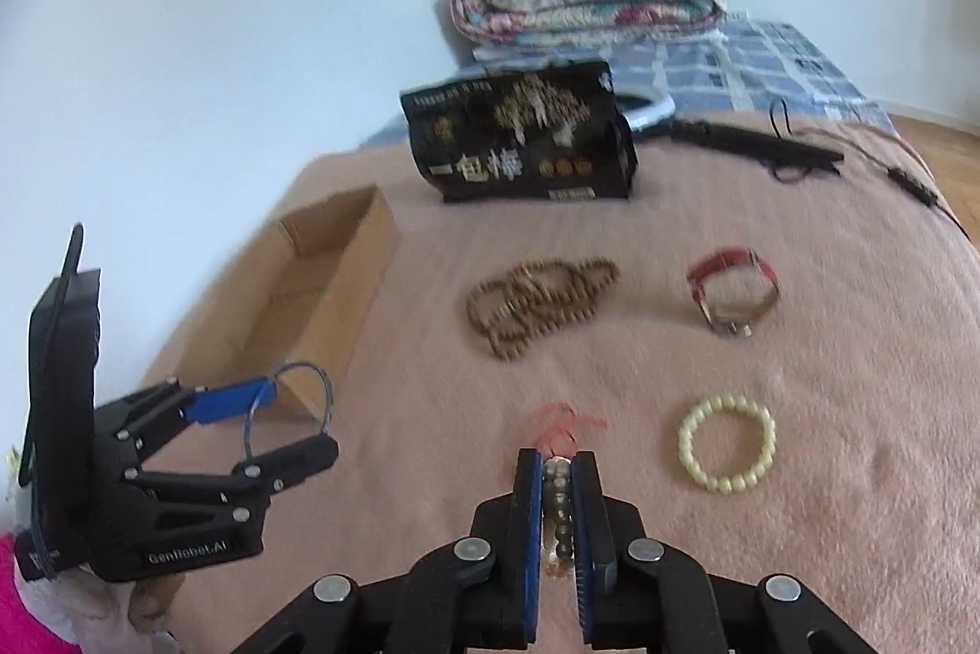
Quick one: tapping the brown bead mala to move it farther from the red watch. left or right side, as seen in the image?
right
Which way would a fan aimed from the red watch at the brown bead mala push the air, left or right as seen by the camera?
left
